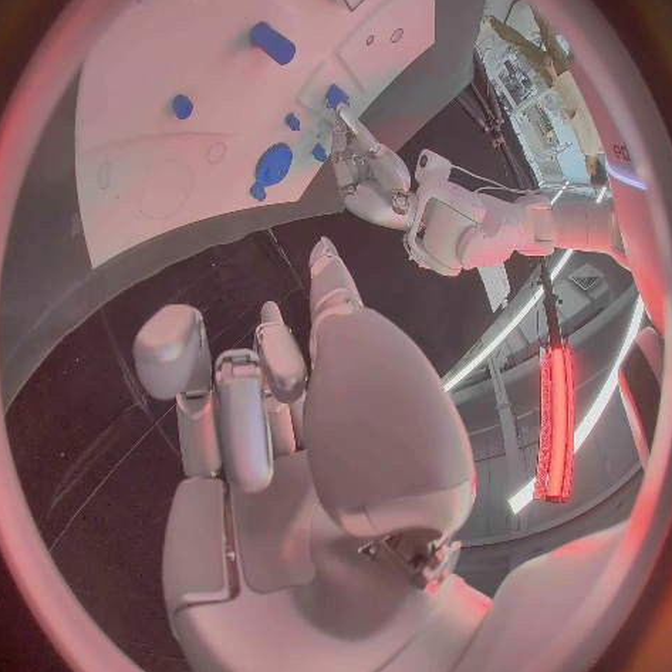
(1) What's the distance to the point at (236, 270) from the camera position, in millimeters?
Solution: 722 mm
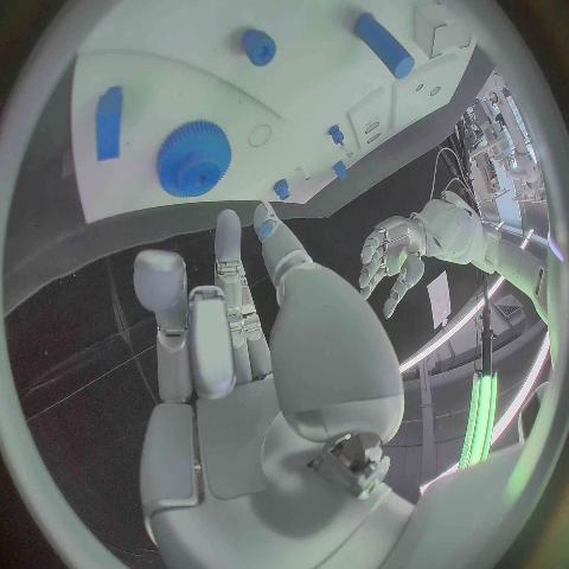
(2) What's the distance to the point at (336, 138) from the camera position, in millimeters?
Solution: 158 mm
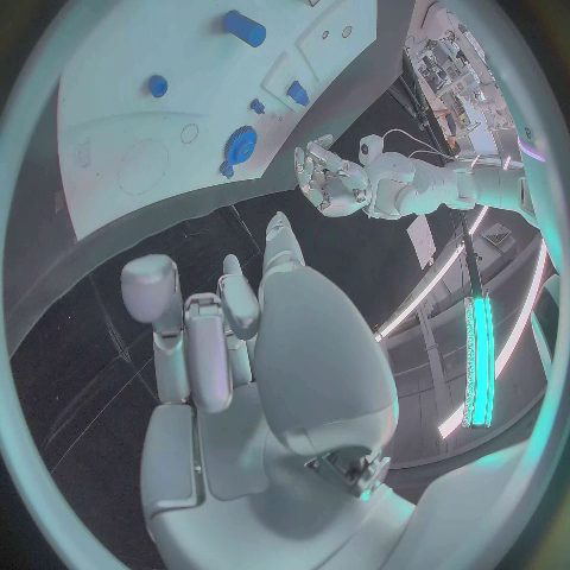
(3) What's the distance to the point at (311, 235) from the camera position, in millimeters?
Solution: 1027 mm
